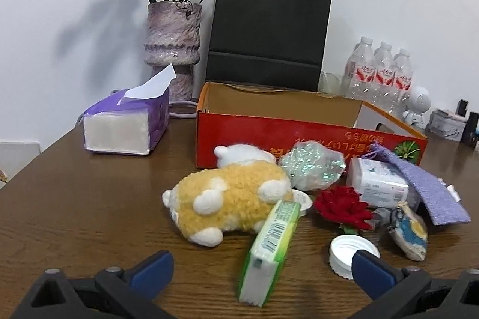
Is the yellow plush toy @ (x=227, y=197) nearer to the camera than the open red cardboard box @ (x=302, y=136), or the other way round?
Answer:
the yellow plush toy
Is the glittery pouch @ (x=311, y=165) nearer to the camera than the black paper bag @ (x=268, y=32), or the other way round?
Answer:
the glittery pouch
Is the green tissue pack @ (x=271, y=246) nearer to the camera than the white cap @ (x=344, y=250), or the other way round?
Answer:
the green tissue pack
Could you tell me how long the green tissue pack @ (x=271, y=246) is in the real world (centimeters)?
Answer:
7.8 centimeters
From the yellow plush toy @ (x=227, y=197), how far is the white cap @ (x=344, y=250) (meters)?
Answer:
0.101 meters
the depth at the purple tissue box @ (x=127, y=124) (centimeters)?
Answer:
32.6 centimeters
